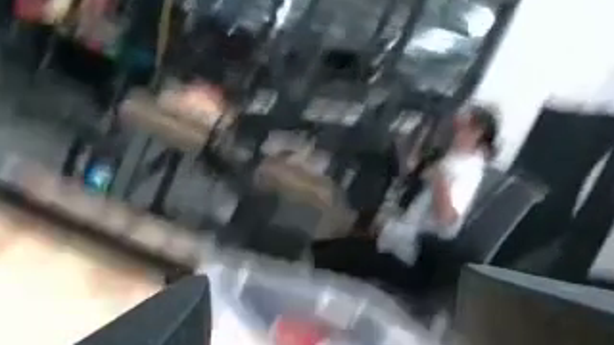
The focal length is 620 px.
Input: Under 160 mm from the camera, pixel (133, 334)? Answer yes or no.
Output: yes
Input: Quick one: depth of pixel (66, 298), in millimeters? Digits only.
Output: 715
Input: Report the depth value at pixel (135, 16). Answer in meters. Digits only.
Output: 3.793
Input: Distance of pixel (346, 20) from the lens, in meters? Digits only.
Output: 3.811
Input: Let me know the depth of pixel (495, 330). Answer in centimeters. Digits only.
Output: 9.0
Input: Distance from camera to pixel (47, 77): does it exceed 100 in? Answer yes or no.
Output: yes
